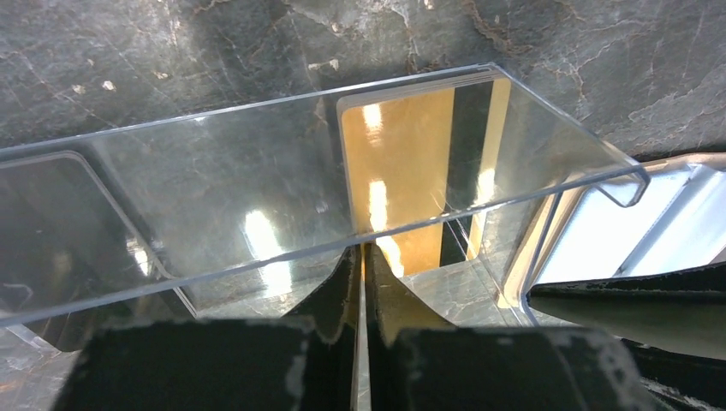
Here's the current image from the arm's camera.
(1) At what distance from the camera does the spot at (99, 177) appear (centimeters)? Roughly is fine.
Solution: Around 11 centimeters.
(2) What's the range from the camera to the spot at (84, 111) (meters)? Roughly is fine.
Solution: Around 0.10 meters.
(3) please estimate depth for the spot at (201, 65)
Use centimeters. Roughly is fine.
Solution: Around 10 centimeters.
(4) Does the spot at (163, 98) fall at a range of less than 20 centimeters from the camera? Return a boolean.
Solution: True
